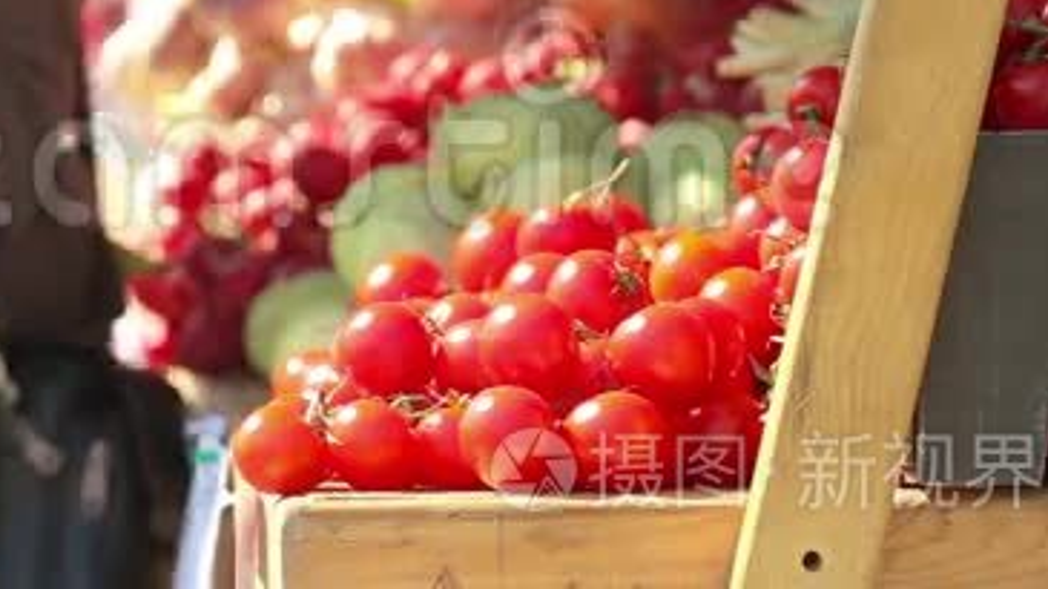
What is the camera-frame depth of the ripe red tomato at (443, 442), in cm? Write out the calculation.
Edge pixels: (431, 408), (456, 489)
Actual span across the line of sight ~ 2.9 cm
Span in the image = sqrt((456 - 431)**2 + (489 - 408)**2) = 85 px
Focal length ~ 7400 px
Distance from the camera = focal length * actual span / span in the image = 7400 * 2.9 / 85 = 252.5 cm
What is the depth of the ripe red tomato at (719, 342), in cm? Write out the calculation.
Edge pixels: (706, 298), (739, 389)
Actual span across the line of sight ~ 3.3 cm
Span in the image = sqrt((739 - 706)**2 + (389 - 298)**2) = 97 px
Distance from the camera = focal length * actual span / span in the image = 7400 * 3.3 / 97 = 251.8 cm
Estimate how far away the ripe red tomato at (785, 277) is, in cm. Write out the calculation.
Edge pixels: (803, 243), (787, 303)
Actual span across the line of sight ~ 2.2 cm
Span in the image = sqrt((803 - 787)**2 + (303 - 243)**2) = 62 px
Distance from the camera = focal length * actual span / span in the image = 7400 * 2.2 / 62 = 262.6 cm
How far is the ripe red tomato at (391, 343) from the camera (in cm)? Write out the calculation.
Edge pixels: (335, 349), (434, 349)
Actual span across the line of sight ~ 3.5 cm
Span in the image = 434 - 335 = 99 px
Distance from the camera = focal length * actual span / span in the image = 7400 * 3.5 / 99 = 261.6 cm
